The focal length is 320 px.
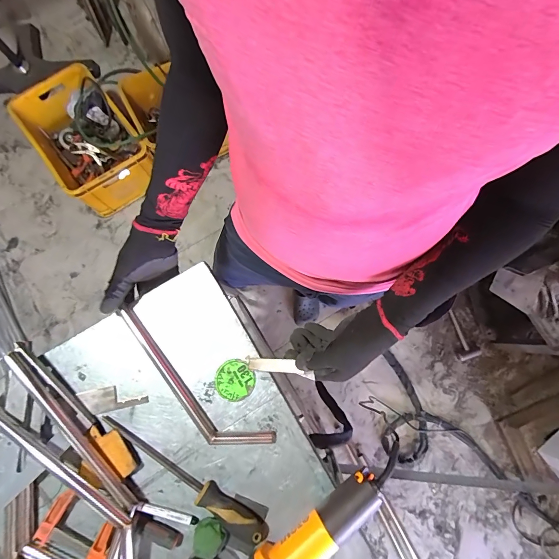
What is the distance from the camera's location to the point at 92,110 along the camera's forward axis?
1.441 metres

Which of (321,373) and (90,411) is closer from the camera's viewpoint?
(321,373)

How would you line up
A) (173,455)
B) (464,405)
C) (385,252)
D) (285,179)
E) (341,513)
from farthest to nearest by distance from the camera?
(464,405)
(173,455)
(341,513)
(385,252)
(285,179)

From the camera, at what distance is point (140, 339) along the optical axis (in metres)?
0.566

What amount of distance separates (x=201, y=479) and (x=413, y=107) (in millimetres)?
576

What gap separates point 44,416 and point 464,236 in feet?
2.223

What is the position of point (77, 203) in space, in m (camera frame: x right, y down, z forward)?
(-1.001, -0.382, 1.621)

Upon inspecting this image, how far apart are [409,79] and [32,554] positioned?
74.9 cm

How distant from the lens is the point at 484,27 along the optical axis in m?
0.153

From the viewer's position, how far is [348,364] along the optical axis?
0.468 meters

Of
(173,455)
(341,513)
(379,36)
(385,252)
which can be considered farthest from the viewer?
(173,455)

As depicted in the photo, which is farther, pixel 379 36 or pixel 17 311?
pixel 17 311

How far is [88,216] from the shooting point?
5.142ft

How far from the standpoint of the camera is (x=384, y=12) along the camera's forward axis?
163 millimetres

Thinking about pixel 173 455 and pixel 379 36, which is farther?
pixel 173 455

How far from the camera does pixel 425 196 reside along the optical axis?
0.253 metres

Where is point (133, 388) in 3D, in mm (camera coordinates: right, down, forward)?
(-244, 182, 556)

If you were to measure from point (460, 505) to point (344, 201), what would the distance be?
1.595m

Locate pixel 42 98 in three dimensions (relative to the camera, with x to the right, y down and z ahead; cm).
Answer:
(-105.2, -80.9, 144.0)

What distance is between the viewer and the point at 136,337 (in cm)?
56.6

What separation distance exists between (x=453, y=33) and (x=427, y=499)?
64.95 inches

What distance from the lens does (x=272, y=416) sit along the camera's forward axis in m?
0.545

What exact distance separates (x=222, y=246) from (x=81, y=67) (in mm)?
1344
